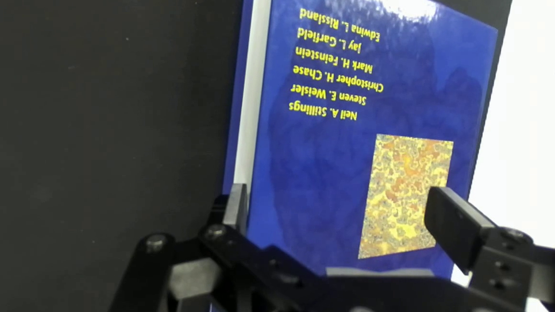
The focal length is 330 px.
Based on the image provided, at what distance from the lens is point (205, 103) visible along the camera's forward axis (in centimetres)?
17.1

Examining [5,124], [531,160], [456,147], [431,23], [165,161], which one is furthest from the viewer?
[531,160]

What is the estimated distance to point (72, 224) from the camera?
0.488 feet

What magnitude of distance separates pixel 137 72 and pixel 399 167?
0.500ft

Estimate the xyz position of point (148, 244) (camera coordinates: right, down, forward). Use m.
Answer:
(-0.042, 0.029, 0.105)

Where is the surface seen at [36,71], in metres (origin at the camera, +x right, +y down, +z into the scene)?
(-0.099, -0.035, 0.133)

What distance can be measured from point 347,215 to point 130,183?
11.4 centimetres

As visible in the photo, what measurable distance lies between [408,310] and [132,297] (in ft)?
0.220

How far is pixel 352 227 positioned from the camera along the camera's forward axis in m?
0.186

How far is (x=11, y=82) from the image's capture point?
130 millimetres

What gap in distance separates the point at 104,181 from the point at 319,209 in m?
0.106

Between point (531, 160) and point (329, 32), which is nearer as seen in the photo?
point (329, 32)

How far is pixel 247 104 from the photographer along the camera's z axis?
0.162 meters

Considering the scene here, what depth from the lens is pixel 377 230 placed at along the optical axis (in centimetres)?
19.7

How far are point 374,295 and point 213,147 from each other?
118 millimetres

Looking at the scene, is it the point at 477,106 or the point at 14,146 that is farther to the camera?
the point at 477,106

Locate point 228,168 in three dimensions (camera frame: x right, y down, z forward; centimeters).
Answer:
(-2.7, 0.7, 17.9)

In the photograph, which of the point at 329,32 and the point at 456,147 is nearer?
the point at 329,32

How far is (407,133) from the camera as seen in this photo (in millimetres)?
197

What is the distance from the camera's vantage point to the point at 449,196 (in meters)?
0.144

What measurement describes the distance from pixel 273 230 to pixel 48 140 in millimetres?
107

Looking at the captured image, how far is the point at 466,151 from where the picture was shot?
232 mm

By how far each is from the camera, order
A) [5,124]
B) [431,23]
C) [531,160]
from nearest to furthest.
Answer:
1. [5,124]
2. [431,23]
3. [531,160]
